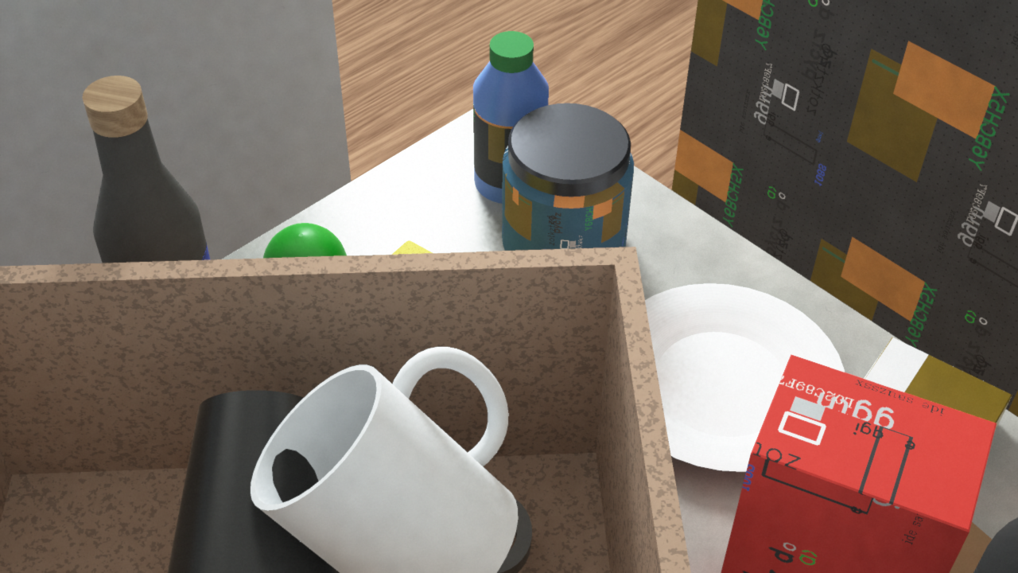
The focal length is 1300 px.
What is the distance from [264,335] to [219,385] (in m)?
0.052

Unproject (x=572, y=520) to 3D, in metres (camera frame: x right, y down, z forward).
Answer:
(0.037, 0.138, 0.767)

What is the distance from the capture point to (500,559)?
602 mm

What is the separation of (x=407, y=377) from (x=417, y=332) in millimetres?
106

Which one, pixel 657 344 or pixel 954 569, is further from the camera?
pixel 657 344

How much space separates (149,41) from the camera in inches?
42.95

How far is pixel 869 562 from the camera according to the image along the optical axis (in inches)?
23.62

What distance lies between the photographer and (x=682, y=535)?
0.567 m

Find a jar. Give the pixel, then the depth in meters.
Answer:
(566, 180), 0.832 meters

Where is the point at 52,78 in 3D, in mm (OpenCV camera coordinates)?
(-367, -167, 1041)

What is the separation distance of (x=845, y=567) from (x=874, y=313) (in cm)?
68.0

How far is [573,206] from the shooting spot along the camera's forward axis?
843 mm

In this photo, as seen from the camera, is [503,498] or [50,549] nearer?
[503,498]

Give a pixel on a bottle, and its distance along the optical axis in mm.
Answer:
(503,105), 892 mm

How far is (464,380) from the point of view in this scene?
0.742m

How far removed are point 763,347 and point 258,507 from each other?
39.9cm

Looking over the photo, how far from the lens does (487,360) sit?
73.0 centimetres

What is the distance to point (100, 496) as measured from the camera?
2.543 feet

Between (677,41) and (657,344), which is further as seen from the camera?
(677,41)
